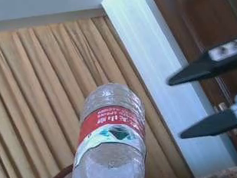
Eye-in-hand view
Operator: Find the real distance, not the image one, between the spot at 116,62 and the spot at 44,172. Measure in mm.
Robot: ~1358 millimeters
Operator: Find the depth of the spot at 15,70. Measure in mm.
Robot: 2507 millimeters.
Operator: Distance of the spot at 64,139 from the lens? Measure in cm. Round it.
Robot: Somewhere near 247 centimeters.
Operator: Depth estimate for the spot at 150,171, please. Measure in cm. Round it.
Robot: Approximately 265 centimeters.
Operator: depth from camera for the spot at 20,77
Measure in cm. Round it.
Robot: Maybe 250 centimeters.
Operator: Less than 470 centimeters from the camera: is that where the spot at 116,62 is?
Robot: yes
